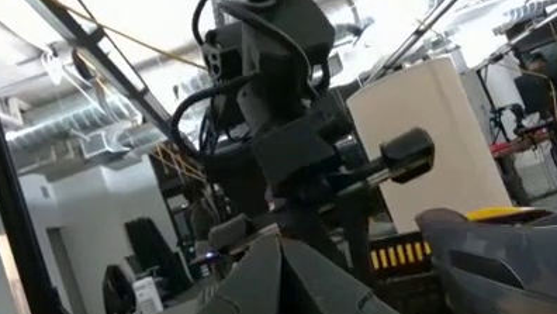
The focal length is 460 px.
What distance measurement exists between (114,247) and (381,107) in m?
4.476

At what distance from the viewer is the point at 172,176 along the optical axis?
4750mm

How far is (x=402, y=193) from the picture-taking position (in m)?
0.666

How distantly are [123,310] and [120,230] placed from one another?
0.817m

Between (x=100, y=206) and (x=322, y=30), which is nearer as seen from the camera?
(x=322, y=30)

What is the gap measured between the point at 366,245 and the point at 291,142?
98mm

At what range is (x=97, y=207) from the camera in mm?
4649

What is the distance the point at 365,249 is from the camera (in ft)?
1.141

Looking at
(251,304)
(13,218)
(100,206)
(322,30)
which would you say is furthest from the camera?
(100,206)

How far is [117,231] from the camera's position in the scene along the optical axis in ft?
15.188

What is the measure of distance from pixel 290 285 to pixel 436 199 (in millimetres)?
595

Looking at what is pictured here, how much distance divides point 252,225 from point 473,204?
375mm

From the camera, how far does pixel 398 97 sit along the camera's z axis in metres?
0.630

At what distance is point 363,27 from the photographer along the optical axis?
169.84 inches

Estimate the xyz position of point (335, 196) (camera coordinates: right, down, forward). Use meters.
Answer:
(0.043, 0.031, 0.354)

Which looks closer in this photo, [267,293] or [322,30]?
[267,293]

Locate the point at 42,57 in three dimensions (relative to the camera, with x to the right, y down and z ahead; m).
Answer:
(-1.753, -0.744, 3.265)

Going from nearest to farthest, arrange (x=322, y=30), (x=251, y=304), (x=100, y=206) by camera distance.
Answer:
(x=251, y=304) → (x=322, y=30) → (x=100, y=206)

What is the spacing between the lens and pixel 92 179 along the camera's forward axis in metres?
4.724

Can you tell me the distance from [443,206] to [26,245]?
2.076 feet

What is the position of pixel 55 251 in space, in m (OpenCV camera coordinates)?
(-2.307, 0.975, 4.487)

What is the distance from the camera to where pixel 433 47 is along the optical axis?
4656 millimetres
